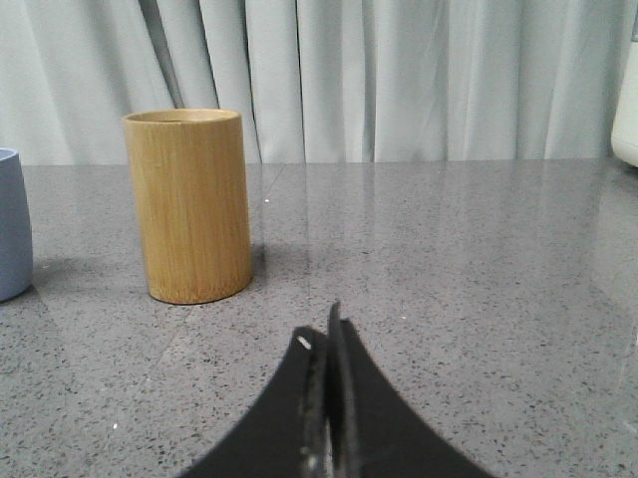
Input: The camera defines the axes x forward, y right, z down. What's the position of the blue cup relative to it in centimetres?
Output: (36.5, -22.1, 1.3)
